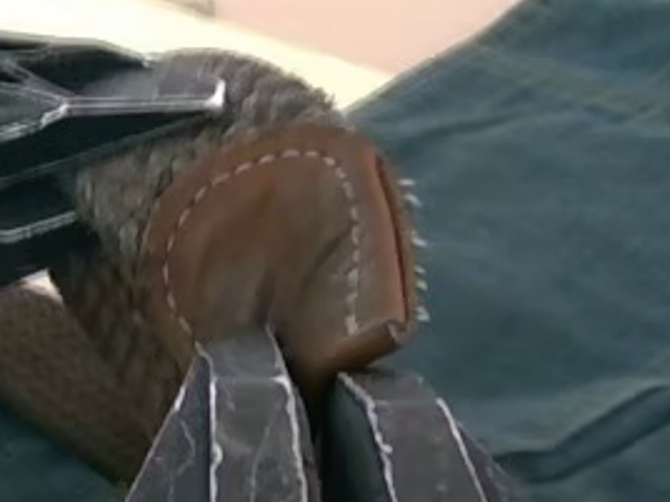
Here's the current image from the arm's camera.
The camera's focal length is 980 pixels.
The 3D distance between the surface at [543, 223] and the belt at [271, 243] comes to 18.1 cm.
distance from the surface at [518, 126] to the surface at [658, 290] is roughly 8.5 cm
Measured from the camera, the surface at [633, 101] is 32.1 cm away.
From the lens, the belt at [271, 243] is about 10.6 cm away.
Comparing the surface at [533, 278] with the surface at [621, 61], the nearer to the camera is the surface at [533, 278].
The surface at [543, 223] is at a depth of 27.5 cm.
